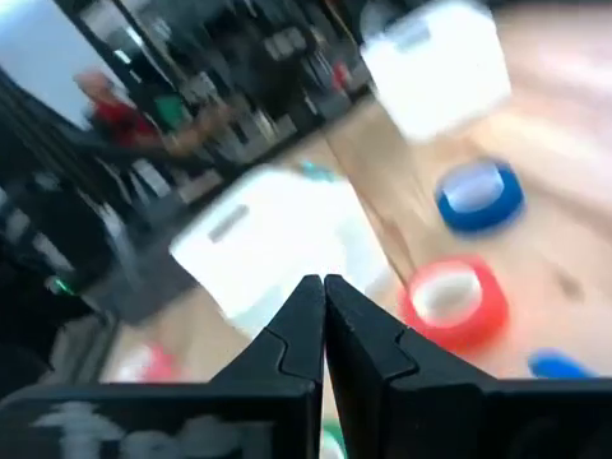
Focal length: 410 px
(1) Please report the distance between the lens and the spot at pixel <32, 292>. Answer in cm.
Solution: About 78.1 cm
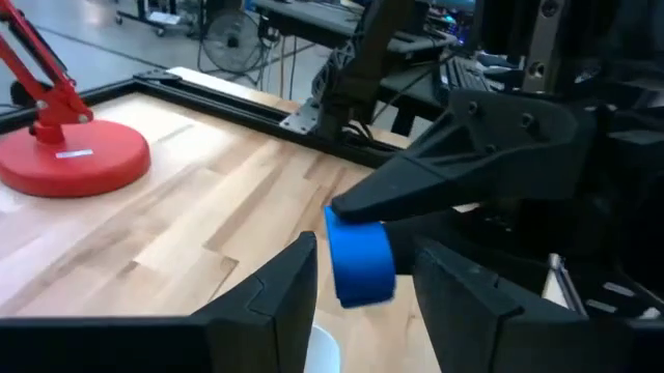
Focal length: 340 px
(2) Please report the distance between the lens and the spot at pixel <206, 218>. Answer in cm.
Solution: About 39.0 cm
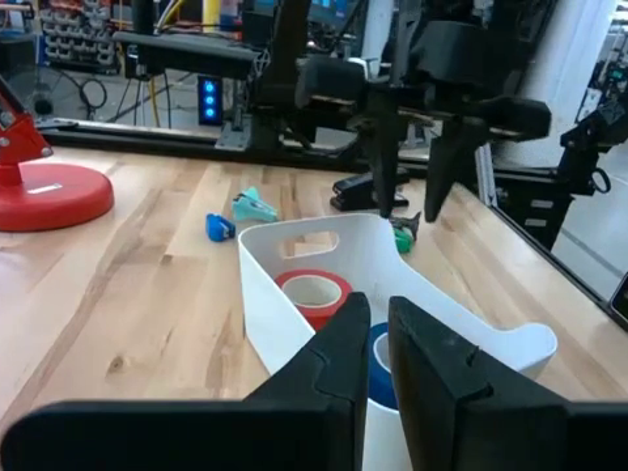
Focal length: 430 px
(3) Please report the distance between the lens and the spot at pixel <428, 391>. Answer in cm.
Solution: About 7.0 cm
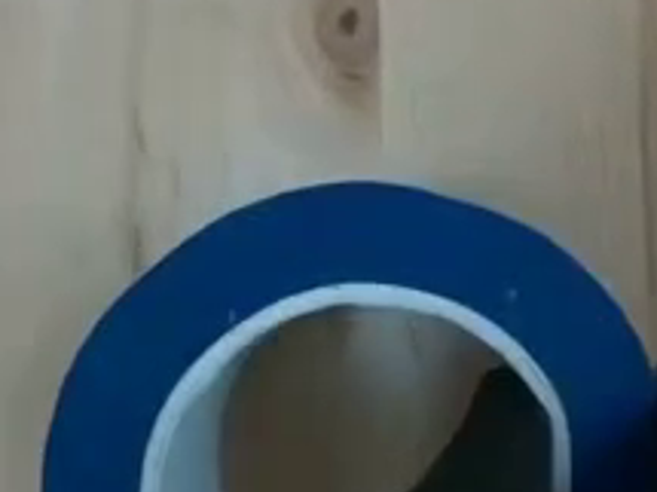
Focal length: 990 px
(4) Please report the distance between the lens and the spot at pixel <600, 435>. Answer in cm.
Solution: About 9.4 cm
